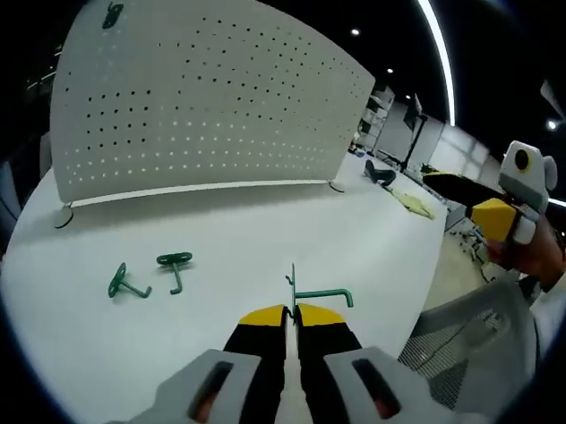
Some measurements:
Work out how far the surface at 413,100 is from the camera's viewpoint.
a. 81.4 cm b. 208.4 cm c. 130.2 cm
c.
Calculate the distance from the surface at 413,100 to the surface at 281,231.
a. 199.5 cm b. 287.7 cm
a.
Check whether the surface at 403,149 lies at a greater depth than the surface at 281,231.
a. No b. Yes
b.
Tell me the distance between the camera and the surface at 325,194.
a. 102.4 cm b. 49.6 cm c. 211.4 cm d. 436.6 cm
b.
